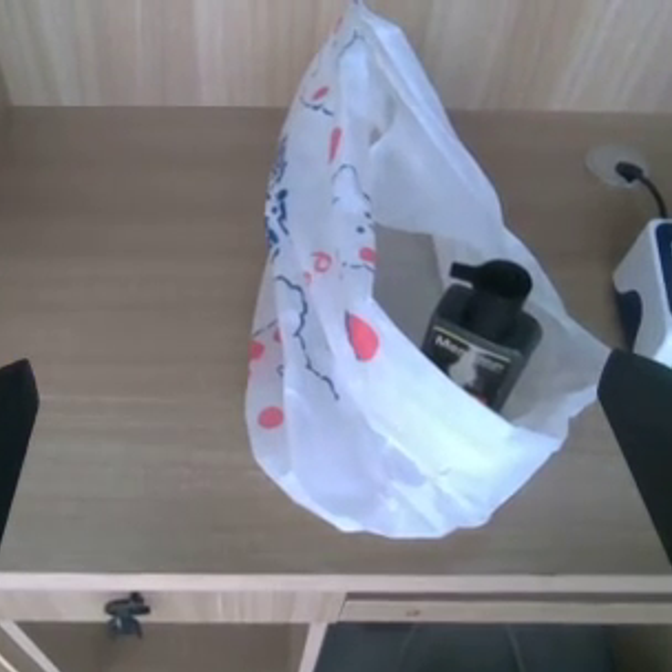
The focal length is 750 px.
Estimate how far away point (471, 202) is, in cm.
56.3
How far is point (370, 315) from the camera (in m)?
0.399
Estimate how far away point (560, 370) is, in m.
0.515
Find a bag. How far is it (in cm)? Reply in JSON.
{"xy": [387, 452], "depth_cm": 43.4}
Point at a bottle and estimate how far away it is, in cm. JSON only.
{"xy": [480, 339], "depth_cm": 43.9}
